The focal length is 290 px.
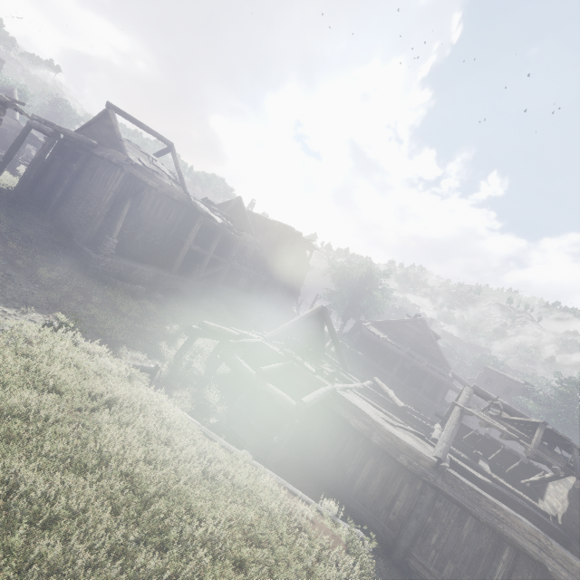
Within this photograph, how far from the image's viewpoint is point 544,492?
44.4 feet

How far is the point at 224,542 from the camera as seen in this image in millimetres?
3711

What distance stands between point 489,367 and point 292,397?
30.4 m

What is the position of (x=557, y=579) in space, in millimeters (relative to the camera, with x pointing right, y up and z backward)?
(7640, -8261, -8273)

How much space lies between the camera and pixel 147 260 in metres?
21.8

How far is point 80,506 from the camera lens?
3.08 metres

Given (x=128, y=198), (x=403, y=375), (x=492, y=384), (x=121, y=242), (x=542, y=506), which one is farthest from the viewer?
(x=492, y=384)

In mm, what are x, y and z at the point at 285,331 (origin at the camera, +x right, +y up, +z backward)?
(-234, -2362, -16609)

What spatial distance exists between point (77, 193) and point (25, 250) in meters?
6.57

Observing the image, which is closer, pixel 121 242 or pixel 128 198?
pixel 128 198

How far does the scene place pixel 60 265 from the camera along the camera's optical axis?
1571cm

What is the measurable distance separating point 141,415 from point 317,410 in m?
9.20

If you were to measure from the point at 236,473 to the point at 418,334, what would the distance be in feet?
91.8

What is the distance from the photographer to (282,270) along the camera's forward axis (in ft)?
116

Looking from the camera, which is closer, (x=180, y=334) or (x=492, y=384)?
(x=180, y=334)

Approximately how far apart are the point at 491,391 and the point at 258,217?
109 feet

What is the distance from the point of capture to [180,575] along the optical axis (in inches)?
121

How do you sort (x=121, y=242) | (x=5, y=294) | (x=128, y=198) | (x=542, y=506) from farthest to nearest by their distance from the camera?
(x=121, y=242) → (x=128, y=198) → (x=542, y=506) → (x=5, y=294)

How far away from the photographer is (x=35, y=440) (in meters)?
3.61

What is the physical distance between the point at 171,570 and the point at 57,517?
4.31ft

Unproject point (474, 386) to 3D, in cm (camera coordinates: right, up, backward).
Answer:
(910, -476, -1431)

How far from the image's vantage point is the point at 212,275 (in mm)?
27781

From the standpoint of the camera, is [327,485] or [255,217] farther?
[255,217]
